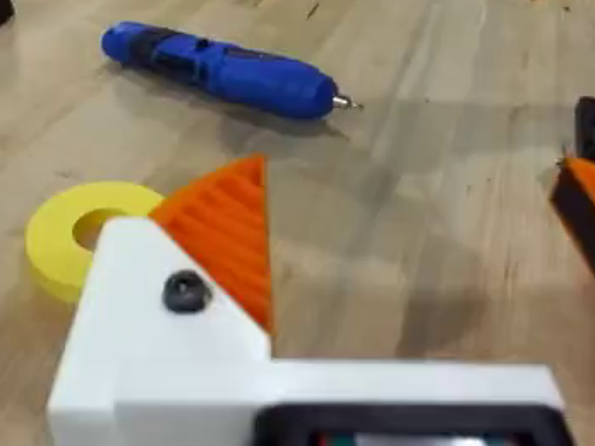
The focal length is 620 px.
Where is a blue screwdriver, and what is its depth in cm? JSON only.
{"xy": [261, 79], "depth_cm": 48.8}
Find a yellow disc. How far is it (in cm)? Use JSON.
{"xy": [93, 203], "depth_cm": 38.3}
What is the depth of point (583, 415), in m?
0.32
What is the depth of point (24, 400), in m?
0.29
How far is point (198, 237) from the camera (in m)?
0.16
